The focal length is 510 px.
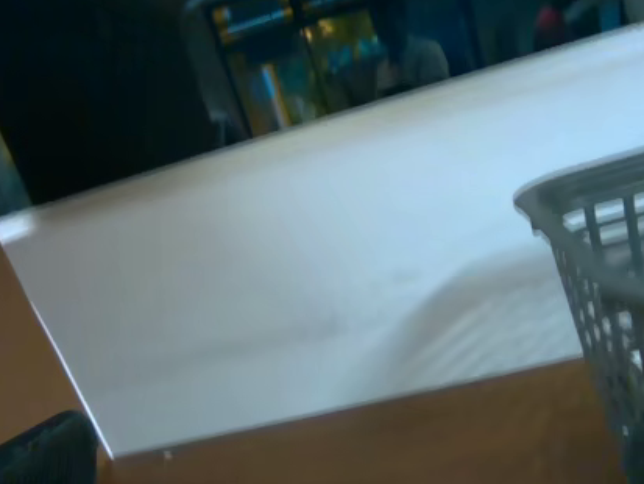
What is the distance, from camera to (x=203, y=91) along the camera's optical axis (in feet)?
2.39

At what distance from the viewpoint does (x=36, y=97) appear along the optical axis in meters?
0.78

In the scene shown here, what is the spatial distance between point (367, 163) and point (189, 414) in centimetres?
46.4

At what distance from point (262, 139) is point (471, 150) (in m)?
0.26

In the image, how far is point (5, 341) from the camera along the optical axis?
71.0 cm

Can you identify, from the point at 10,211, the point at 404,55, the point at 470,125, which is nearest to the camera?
the point at 470,125

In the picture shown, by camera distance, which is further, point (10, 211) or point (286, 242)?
point (10, 211)

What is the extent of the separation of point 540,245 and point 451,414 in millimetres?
245

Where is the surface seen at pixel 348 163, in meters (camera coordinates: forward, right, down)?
(0.636, 0.035, -0.098)

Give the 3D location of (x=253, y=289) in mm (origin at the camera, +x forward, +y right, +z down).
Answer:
(706, -91, 65)

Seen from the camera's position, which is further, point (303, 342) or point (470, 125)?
point (303, 342)

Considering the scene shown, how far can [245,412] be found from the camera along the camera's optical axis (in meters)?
0.76

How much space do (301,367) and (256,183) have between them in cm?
26.8

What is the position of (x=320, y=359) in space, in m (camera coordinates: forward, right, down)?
(0.719, -0.001, 0.167)

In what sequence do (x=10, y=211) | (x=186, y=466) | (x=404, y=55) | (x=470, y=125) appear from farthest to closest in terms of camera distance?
(x=10, y=211)
(x=186, y=466)
(x=404, y=55)
(x=470, y=125)

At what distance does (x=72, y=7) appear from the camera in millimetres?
741

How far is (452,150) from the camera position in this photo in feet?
1.99

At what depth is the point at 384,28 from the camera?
66.0cm

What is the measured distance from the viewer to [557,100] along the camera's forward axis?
1.869 feet

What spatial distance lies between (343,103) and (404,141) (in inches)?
4.86

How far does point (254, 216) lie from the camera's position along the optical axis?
0.68m

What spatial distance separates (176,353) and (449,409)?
39.5 cm

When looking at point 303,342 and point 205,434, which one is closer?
point 303,342
